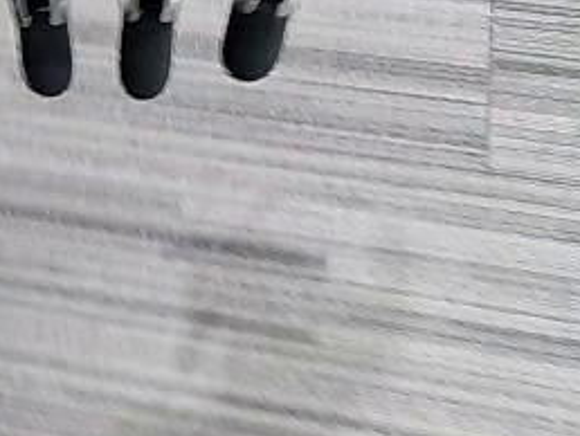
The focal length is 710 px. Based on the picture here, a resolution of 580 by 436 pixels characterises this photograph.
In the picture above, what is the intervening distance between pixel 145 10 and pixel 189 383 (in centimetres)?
44.5

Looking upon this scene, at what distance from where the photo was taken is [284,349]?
609mm

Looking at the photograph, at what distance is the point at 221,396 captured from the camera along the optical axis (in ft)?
1.917

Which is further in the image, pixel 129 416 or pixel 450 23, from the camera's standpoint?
pixel 450 23

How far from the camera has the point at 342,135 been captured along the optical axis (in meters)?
0.695

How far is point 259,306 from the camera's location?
24.35 inches

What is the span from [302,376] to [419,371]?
94 millimetres

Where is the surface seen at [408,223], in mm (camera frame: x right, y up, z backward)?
(97, -6, -674)

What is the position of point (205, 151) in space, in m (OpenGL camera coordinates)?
(-0.076, 0.062, -0.661)

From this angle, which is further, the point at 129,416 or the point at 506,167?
the point at 506,167

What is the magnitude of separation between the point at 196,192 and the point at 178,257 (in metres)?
0.065

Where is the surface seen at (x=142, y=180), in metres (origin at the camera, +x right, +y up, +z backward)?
(-0.131, 0.035, -0.637)

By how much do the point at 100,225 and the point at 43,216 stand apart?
0.171 feet

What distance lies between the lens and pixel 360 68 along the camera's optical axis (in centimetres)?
72.4

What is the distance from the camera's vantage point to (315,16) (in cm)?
73.7

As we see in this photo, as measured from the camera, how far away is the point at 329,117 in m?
0.698

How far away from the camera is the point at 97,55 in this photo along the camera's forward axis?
67.6 cm

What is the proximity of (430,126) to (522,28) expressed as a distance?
0.143 meters

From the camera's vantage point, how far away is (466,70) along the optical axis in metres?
0.744

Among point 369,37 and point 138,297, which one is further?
point 369,37

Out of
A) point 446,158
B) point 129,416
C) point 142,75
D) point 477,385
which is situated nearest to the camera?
point 142,75

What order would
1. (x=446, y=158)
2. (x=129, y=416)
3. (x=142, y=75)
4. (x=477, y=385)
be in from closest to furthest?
(x=142, y=75), (x=129, y=416), (x=477, y=385), (x=446, y=158)

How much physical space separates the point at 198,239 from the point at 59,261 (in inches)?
4.93
